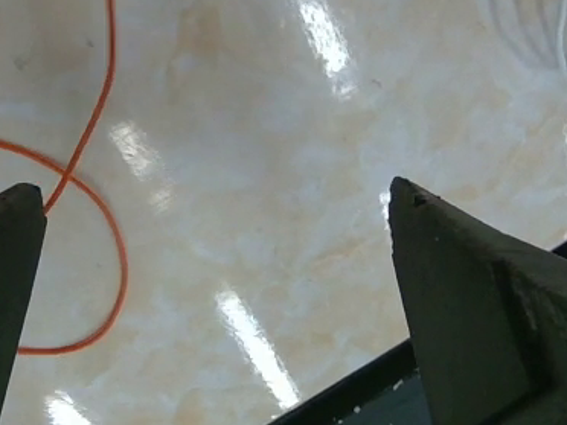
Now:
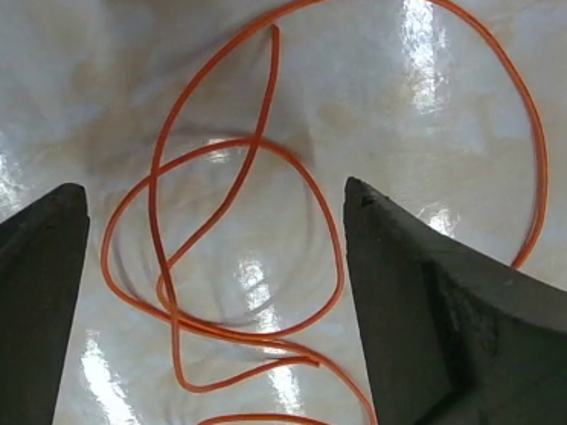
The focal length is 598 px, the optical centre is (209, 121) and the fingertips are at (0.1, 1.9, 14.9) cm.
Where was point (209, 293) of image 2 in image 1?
out of view
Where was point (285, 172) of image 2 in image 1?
out of view
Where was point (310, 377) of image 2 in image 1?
[3, 168]
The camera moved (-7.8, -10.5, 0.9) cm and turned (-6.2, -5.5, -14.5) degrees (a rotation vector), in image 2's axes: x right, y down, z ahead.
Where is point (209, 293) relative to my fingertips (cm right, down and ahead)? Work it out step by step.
Same point in image 1: out of view, so can't triangulate
Depth: about 18.2 cm
Right of the camera = (x - centre x) * depth / focal length = (209 - 209) * 18.2 / 598 = 0.0 cm
Down from the camera = (y - centre y) * depth / focal length = (293 - 121) * 18.2 / 598 = 5.2 cm
From the fingertips = (right, down, depth) - fingertips = (0.0, 5.2, 18.2) - (0.1, 1.9, 14.9) = (-0.1, 3.3, 3.3) cm
Between the fingers? no
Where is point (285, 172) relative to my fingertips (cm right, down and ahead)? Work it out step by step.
Same point in image 1: out of view, so can't triangulate
Depth: about 16.5 cm
Right of the camera = (x - centre x) * depth / focal length = (285 - 209) * 16.5 / 598 = 2.1 cm
Down from the camera = (y - centre y) * depth / focal length = (172 - 121) * 16.5 / 598 = 1.4 cm
From the fingertips = (right, down, depth) - fingertips = (2.1, 1.4, 16.5) - (0.1, 1.9, 14.9) = (2.0, -0.5, 1.6) cm
Between the fingers? maybe
